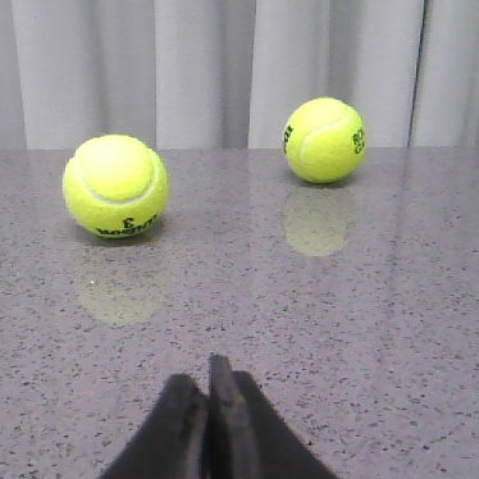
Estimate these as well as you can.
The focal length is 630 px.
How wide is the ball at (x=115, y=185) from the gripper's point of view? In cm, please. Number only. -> 7
